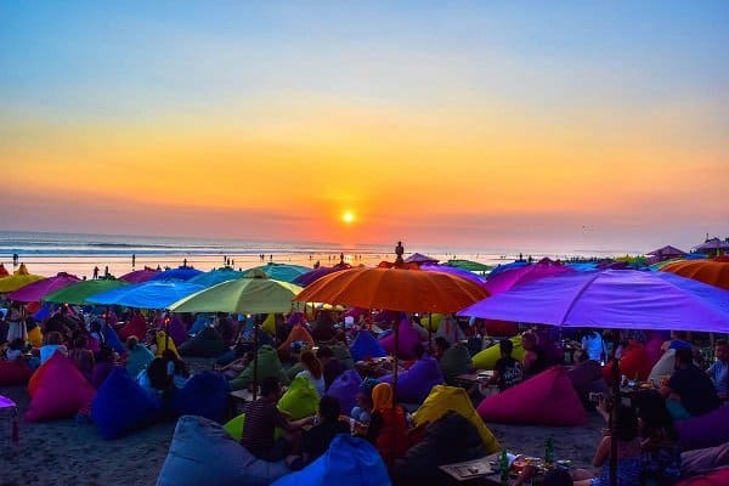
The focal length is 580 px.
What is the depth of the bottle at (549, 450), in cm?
562.9
